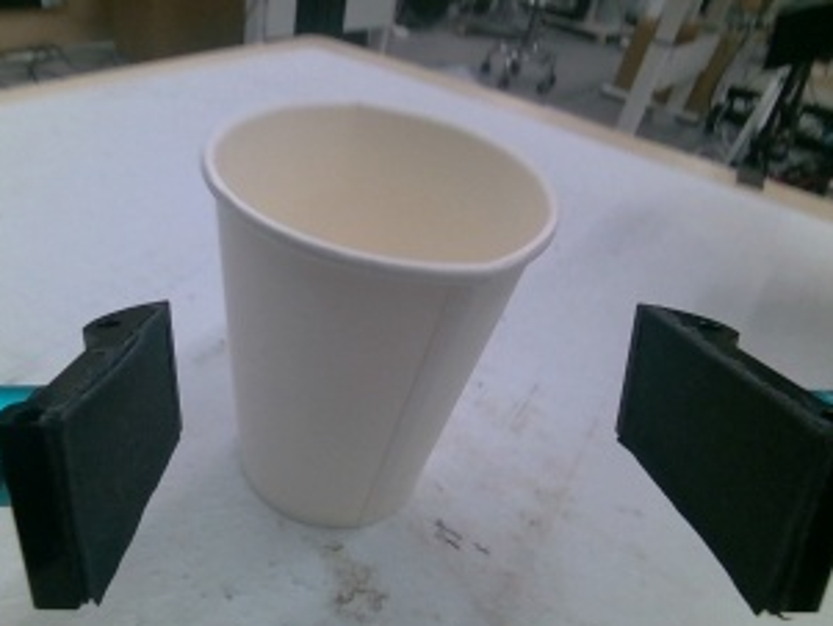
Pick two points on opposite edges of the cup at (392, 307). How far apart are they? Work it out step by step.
Actual size ≈ 6.1 cm
Edges: (227, 328), (513, 292)
Size in the image = √((513 - 227)² + (328 - 292)²) = 288 px
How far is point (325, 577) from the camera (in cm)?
14.9
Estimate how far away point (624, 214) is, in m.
0.349
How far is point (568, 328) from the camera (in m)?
0.249
